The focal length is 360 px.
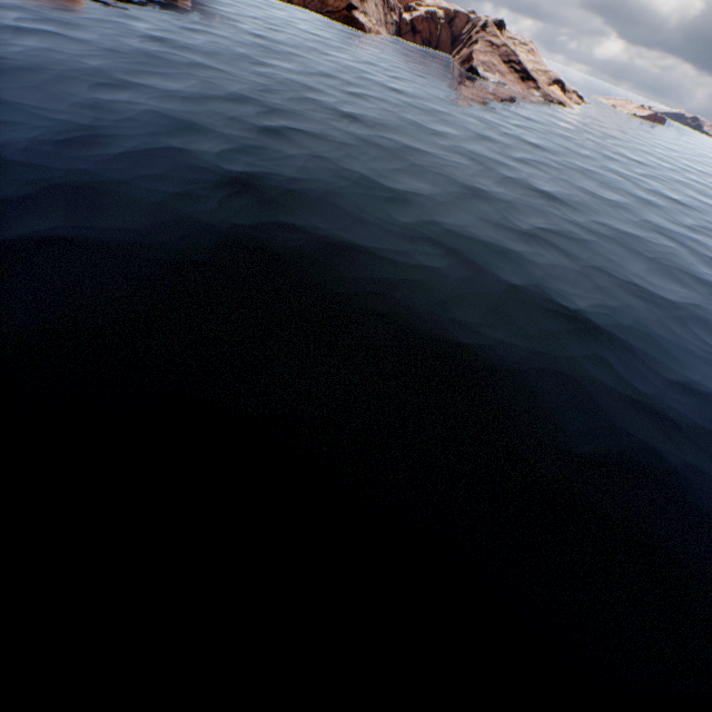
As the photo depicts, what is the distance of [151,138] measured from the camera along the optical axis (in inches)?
778

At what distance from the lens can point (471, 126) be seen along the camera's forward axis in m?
44.3

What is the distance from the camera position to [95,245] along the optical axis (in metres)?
13.0

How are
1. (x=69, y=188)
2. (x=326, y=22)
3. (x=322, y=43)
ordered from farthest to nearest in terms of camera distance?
(x=326, y=22)
(x=322, y=43)
(x=69, y=188)

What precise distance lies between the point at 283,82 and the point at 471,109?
31.2 meters

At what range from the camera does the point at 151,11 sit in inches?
1618

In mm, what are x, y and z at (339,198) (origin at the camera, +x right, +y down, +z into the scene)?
(-946, -9231, 20875)

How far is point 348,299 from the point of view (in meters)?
14.7

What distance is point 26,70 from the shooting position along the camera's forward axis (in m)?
21.5

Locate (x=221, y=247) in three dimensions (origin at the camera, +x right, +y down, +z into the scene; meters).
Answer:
(-5.58, -4.51, 14.81)

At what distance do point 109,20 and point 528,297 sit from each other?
45.9 metres

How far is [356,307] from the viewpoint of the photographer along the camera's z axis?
14.5 m

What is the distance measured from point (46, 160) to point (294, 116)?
19203mm

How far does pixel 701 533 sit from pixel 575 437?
4385mm

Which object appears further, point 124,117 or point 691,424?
point 124,117

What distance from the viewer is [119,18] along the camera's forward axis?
35.2m

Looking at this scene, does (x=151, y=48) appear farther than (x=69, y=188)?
Yes

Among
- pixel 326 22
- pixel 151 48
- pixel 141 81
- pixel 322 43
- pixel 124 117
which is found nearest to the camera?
pixel 124 117

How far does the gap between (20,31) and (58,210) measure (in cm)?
2490

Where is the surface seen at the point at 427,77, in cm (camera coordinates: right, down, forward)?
(1265, -4912, 6275)

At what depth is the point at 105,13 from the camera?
115 feet

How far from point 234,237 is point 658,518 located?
61.0ft
